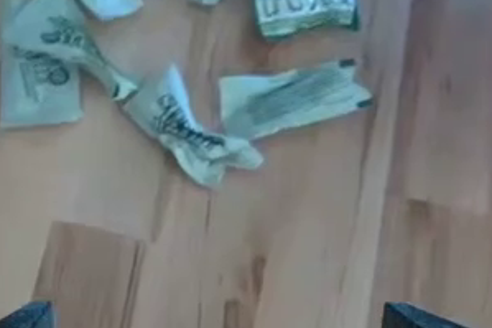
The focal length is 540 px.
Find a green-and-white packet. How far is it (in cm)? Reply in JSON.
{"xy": [208, 152], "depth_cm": 21.8}
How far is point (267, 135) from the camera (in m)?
0.226
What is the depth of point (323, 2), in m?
0.233
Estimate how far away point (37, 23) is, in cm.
22.2
